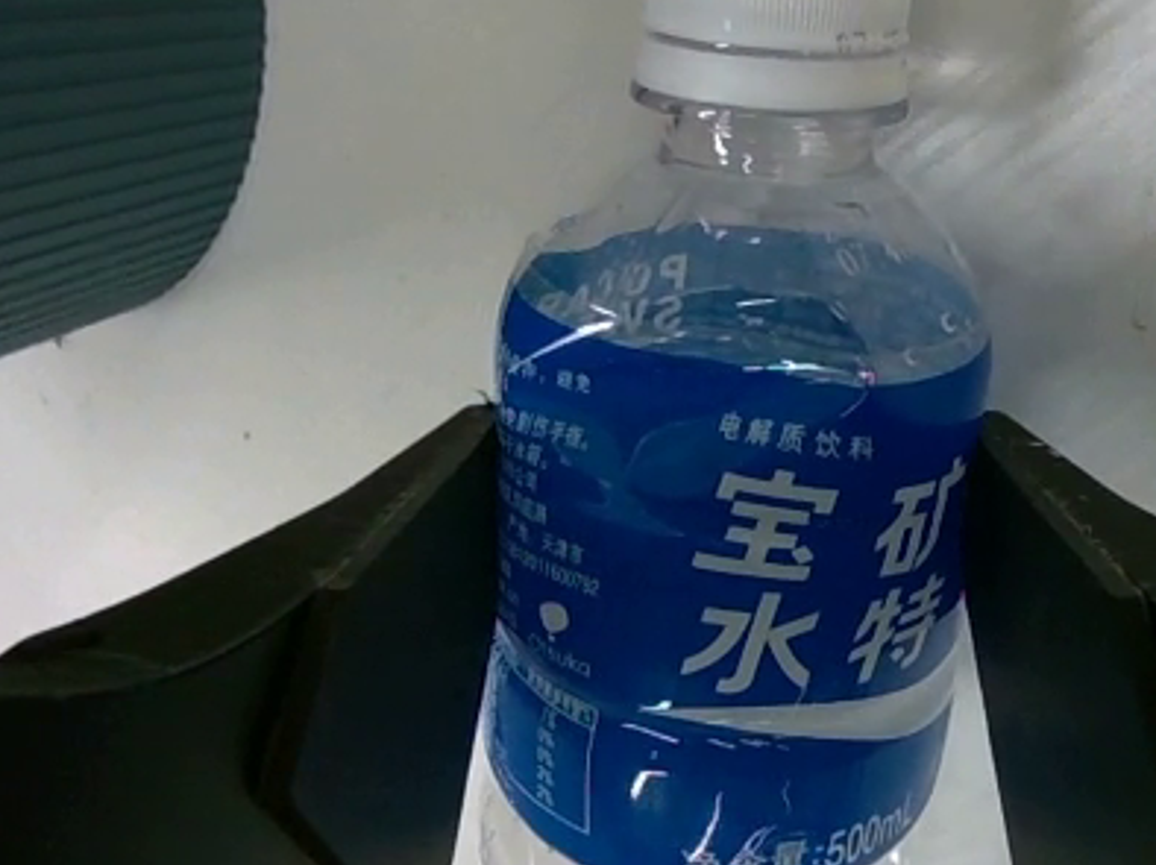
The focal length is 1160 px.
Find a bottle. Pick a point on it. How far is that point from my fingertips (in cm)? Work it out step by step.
Where the fingertips would meet: pixel (732, 436), depth ≈ 14.9 cm
Bottle: pixel (746, 353), depth ≈ 11.5 cm
Forward = object depth - fingertip depth = 11.5 - 14.9 = -3.4 cm
Right of the fingertips ≈ 0.1 cm
Down from the fingertips ≈ -1.3 cm
Distance = √(forward² + right² + down²) = √((-3.4)² + 0.1² + (-1.3)²) = 3.6 cm
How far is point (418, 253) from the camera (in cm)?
22.1
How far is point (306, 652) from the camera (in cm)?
7.4
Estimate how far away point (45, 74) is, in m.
0.190
